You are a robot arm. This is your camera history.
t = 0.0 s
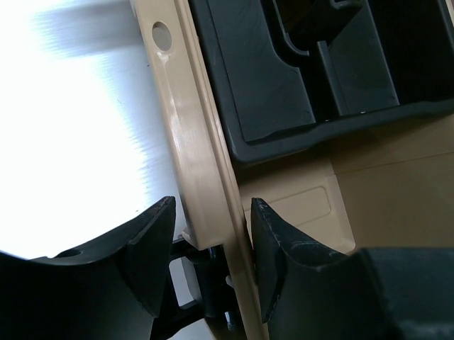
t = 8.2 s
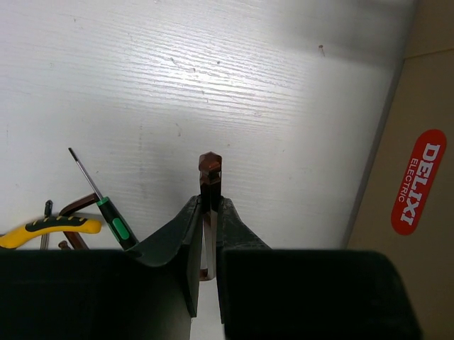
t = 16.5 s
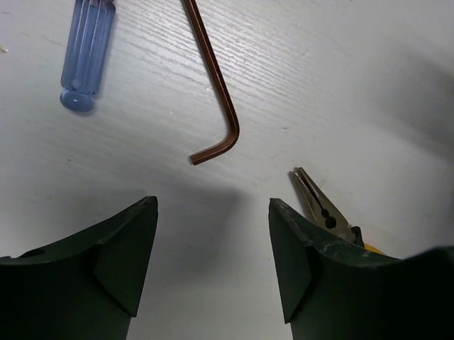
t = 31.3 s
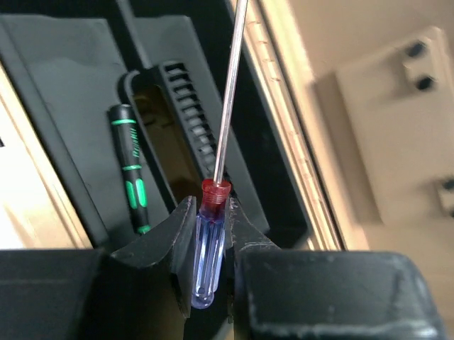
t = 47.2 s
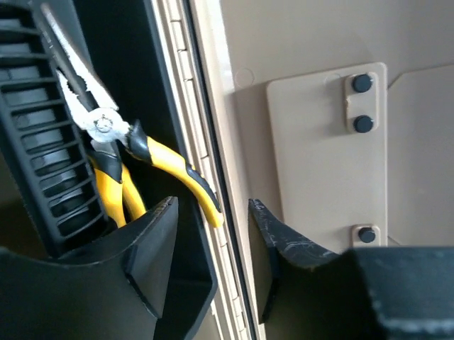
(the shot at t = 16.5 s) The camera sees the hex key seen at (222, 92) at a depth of 158 mm.
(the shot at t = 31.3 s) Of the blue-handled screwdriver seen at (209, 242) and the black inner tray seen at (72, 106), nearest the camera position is the blue-handled screwdriver.
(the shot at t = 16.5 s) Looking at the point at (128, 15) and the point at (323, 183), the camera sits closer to the point at (128, 15).
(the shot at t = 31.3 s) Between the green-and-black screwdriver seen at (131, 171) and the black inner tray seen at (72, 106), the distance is 62 mm.
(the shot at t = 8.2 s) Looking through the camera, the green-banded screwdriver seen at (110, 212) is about 238 mm away.
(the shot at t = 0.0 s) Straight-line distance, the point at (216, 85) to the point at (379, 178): 202 mm.
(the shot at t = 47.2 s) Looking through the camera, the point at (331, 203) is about 229 mm away.
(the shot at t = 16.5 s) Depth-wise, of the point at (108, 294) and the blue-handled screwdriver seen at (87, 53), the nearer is the point at (108, 294).
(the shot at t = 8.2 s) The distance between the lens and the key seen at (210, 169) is 122 mm.
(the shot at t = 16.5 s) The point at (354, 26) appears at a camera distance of 169 mm.
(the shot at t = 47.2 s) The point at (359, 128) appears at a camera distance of 200 mm.
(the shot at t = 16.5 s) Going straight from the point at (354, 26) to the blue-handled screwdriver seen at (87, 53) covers 154 mm.
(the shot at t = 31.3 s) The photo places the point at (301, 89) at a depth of 289 mm.
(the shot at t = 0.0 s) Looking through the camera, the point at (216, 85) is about 142 mm away.
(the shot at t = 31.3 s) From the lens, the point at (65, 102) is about 194 mm away.
